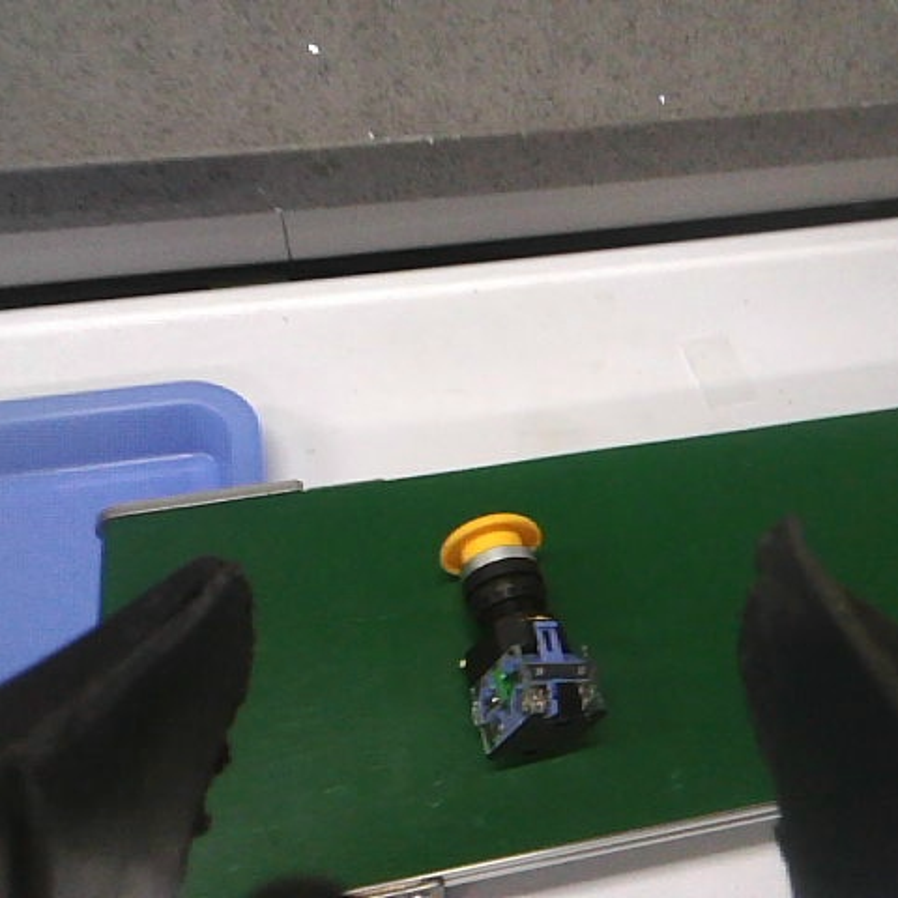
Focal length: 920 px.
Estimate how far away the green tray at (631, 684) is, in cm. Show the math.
True size ≈ 14.2 cm
Endpoints: (600, 454), (651, 823)
Size in the image = sqrt((651 - 600)^2 + (823 - 454)^2) = 373 px
Depth = focal length * true size / size in the image = 920 * 14.2 / 373 = 35.0 cm
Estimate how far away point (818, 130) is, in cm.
49.9
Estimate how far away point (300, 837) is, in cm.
29.7
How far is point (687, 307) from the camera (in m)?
0.532
